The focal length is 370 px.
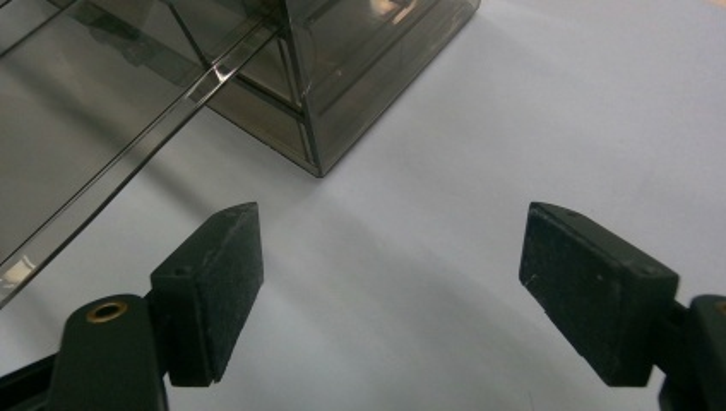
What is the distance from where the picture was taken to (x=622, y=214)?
0.142 m

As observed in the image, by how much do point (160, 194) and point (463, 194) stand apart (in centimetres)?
12.4

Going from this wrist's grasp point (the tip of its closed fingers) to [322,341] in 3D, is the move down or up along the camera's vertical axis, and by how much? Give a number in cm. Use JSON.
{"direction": "down", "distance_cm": 3.9}

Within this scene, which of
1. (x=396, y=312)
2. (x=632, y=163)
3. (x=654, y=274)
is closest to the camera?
(x=654, y=274)

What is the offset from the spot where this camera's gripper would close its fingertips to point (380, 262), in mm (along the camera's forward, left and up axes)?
(24, 2, -15)

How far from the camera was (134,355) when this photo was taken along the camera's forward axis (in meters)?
0.052

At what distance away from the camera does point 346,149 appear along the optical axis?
15.7 cm

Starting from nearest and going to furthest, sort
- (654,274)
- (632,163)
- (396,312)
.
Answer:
(654,274)
(396,312)
(632,163)

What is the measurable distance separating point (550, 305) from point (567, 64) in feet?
0.463

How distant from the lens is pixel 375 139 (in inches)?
6.38

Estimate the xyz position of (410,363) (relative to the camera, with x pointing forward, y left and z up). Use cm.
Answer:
(12.1, -1.5, -5.2)

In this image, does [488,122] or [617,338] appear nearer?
[617,338]

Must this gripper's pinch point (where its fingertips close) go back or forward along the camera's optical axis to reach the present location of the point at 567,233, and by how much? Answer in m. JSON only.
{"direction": "back", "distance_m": 0.034}

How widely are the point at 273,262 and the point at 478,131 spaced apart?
0.335 feet

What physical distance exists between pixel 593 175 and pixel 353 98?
0.332 ft

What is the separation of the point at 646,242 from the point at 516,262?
1.96 inches

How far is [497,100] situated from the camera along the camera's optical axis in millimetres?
169

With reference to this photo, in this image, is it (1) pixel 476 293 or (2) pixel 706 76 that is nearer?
(1) pixel 476 293

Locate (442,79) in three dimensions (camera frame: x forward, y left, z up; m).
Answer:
(0.176, -0.038, 0.059)

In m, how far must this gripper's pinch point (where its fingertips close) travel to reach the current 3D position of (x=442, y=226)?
0.037

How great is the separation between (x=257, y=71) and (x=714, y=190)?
178 mm

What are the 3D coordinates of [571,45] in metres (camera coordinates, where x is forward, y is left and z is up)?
(0.184, -0.104, 0.079)

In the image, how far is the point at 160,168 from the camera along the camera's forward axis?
159 millimetres

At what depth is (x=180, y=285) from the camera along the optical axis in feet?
0.204

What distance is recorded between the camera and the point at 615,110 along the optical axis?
16.5cm

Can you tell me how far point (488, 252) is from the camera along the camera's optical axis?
13.7cm
